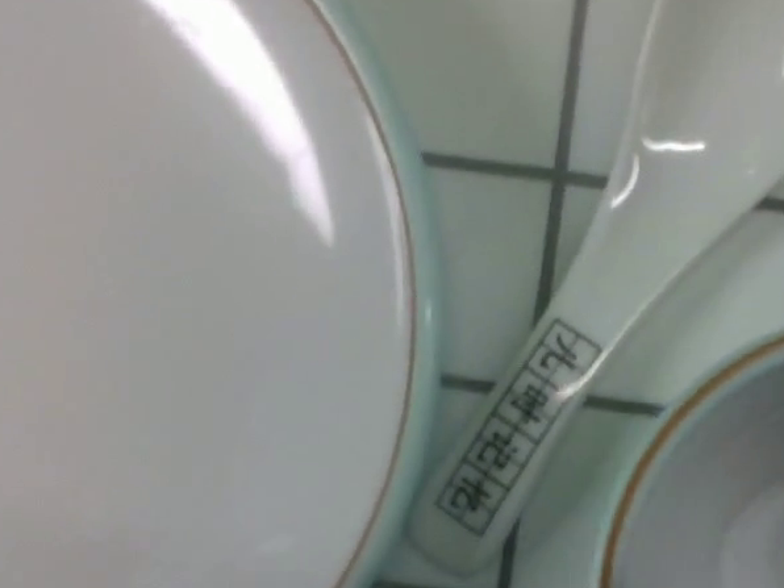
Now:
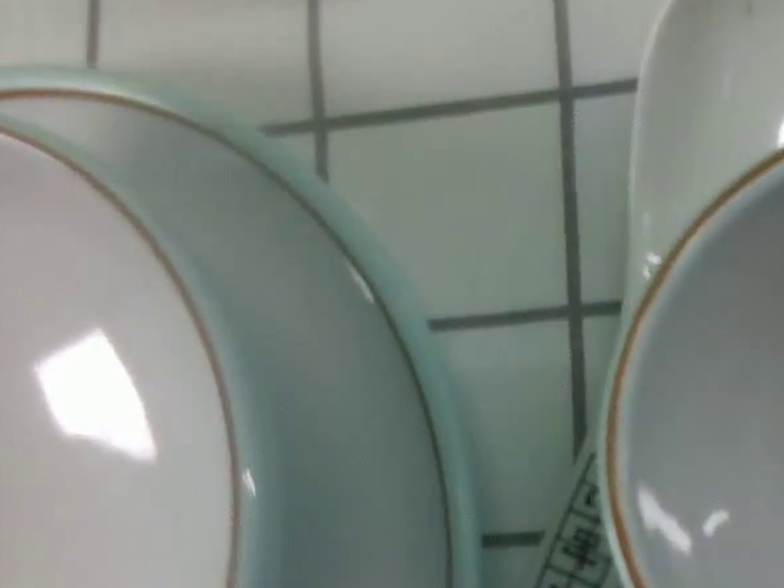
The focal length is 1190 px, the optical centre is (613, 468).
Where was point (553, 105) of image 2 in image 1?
out of view
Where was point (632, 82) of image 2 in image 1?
out of view
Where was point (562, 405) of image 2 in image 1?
[531, 267]
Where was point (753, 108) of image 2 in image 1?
[770, 26]
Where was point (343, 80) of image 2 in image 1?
out of view
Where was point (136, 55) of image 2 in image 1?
out of view
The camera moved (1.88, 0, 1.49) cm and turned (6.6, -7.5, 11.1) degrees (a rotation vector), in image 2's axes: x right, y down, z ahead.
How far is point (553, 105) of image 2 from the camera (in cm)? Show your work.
In image 1: out of view, so can't triangulate
Depth by eye ≈ 21.9 cm
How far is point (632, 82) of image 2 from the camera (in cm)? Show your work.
In image 1: out of view, so can't triangulate
Depth by eye ≈ 21.7 cm
